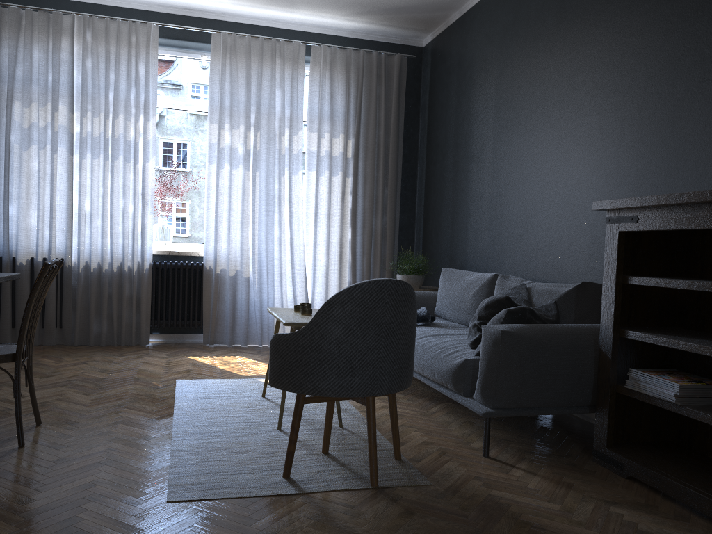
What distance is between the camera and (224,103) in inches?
214

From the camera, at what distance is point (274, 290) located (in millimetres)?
5649

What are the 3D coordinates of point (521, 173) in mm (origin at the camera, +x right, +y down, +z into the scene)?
(1142, -715, 4265)

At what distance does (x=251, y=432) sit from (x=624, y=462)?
1687mm

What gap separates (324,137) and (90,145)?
2022 millimetres

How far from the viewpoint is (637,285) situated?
9.05 feet

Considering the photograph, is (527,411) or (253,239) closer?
(527,411)

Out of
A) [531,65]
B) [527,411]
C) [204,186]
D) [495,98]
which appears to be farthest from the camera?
[204,186]

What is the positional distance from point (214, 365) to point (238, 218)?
1.51m

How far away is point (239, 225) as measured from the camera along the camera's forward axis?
18.3ft

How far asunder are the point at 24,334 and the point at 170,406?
3.15 feet

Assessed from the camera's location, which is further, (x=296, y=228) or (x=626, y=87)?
(x=296, y=228)

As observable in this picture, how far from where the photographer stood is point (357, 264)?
5839 mm

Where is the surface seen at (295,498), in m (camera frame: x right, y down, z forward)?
(-0.22, 0.81, 2.25)

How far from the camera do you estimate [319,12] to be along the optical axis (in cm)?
546

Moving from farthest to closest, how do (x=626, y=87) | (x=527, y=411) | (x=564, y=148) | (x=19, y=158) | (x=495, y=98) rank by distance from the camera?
(x=19, y=158) → (x=495, y=98) → (x=564, y=148) → (x=626, y=87) → (x=527, y=411)

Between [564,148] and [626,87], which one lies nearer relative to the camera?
[626,87]

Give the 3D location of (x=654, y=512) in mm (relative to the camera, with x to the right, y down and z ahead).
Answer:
(1087, 859, 2244)

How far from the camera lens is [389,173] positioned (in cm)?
588

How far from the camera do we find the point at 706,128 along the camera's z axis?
9.01 ft

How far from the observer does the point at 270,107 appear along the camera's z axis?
5.56 m

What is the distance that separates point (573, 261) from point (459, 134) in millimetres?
1995

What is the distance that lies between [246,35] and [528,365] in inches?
163
